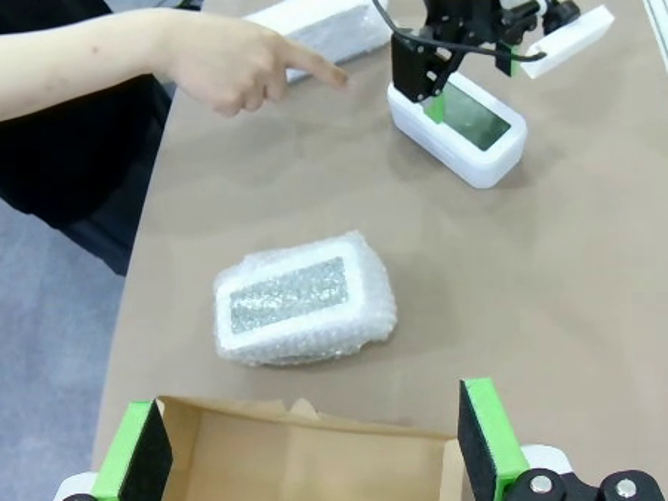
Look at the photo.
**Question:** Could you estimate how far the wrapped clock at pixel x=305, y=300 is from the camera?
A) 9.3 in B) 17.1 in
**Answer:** B) 17.1 in

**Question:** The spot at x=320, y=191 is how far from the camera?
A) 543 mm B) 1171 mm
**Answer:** A) 543 mm

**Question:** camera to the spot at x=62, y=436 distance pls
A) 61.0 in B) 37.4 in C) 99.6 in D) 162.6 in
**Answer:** A) 61.0 in

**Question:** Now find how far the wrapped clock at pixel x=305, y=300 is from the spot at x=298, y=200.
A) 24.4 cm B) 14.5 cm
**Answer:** B) 14.5 cm

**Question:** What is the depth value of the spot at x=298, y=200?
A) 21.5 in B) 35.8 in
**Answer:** A) 21.5 in

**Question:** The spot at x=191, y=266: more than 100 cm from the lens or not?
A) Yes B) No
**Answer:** B) No

